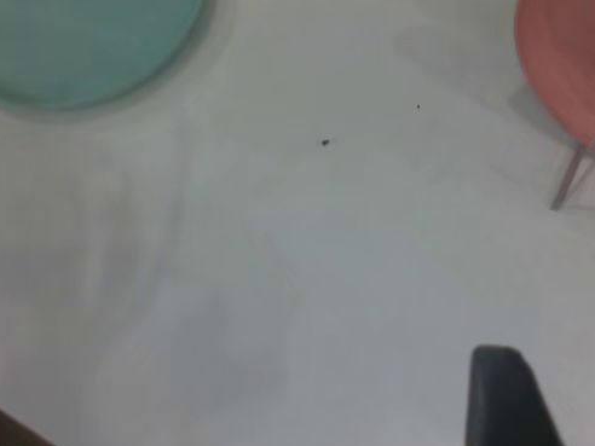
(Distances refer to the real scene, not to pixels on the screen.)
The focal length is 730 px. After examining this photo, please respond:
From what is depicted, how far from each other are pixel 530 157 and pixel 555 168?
0.054 ft

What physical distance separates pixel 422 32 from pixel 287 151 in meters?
0.125

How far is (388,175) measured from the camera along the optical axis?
0.461m

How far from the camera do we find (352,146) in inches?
18.60

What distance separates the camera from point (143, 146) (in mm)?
497

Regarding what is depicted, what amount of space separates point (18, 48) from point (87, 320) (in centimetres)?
21.0

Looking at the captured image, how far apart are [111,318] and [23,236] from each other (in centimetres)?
8.6

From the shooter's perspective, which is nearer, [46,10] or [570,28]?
[570,28]

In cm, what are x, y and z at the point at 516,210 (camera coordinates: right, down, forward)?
(13.2, -0.7, 44.0)

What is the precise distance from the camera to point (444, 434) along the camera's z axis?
1.311ft

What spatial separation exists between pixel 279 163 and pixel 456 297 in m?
0.142

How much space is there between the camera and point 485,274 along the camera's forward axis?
0.428 meters

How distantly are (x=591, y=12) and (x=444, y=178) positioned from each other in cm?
12.6

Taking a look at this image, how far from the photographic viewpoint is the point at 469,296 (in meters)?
0.425

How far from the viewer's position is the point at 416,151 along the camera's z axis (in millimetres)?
464

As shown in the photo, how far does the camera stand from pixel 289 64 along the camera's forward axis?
1.650 feet

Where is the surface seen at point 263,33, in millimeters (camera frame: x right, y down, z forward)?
(-24, -133, 515)

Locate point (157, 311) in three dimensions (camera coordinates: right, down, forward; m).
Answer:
(-0.085, 0.054, 0.452)

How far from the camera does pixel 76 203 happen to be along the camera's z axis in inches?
19.22
